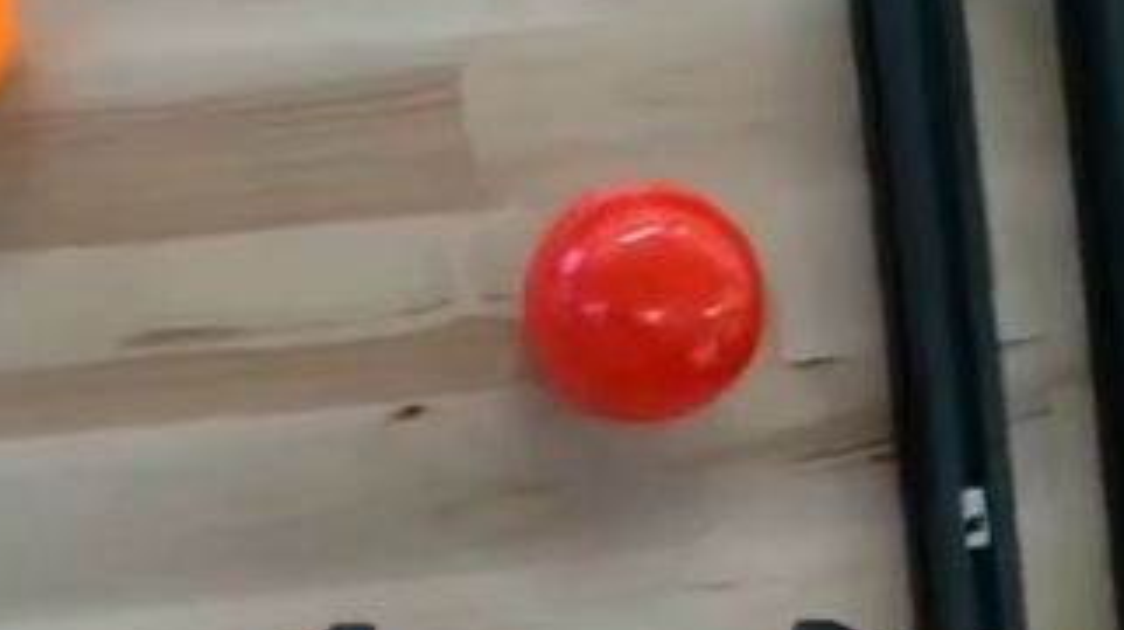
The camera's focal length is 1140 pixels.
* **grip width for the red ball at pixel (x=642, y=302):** 2.1 inches.
